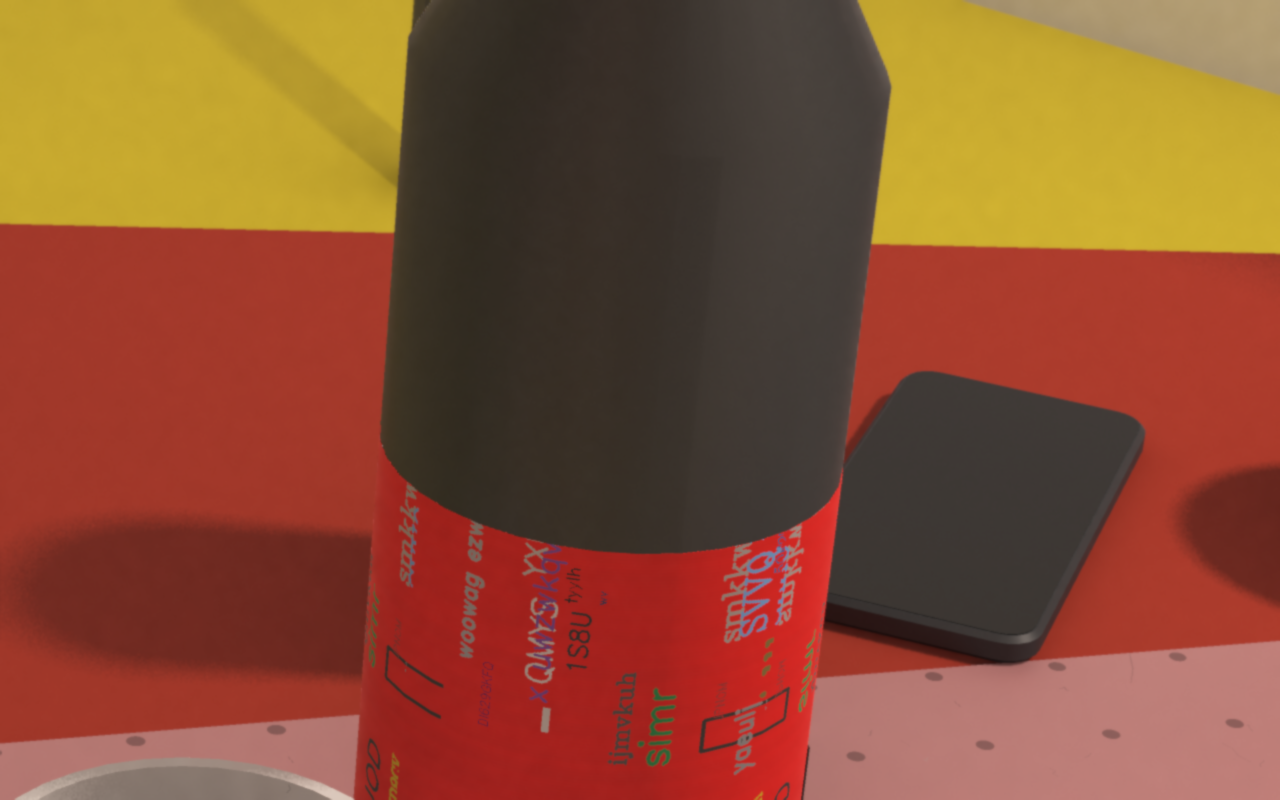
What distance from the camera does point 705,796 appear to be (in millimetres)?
734

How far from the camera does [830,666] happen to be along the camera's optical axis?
995mm

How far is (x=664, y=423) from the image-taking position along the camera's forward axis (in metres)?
0.694

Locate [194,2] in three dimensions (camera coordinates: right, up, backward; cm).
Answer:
(-46.0, 41.1, -405.9)

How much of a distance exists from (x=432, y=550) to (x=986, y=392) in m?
0.435

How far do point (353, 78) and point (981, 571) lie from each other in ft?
9.589

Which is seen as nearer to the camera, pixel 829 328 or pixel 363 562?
pixel 829 328

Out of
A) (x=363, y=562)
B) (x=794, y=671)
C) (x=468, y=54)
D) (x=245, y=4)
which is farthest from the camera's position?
(x=245, y=4)

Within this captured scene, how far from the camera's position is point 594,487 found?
2.294 feet

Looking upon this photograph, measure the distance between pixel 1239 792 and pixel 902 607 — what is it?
0.103 m

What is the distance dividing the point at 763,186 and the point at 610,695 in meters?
0.102

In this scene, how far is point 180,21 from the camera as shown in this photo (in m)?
4.005

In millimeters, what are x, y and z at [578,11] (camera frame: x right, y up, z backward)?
(-11, 67, -675)

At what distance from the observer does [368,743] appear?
0.756 metres

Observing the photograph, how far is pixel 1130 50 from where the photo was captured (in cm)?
419.1

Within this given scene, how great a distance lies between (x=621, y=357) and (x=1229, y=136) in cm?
336.2

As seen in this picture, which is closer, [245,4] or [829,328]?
[829,328]

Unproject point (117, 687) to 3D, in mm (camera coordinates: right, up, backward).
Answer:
(-127, -70, -952)

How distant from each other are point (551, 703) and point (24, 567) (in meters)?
0.317

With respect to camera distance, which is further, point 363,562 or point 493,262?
point 363,562

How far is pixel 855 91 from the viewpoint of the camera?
69.2 centimetres

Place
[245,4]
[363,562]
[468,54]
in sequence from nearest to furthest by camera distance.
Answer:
[468,54]
[363,562]
[245,4]

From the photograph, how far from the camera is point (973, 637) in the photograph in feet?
3.285
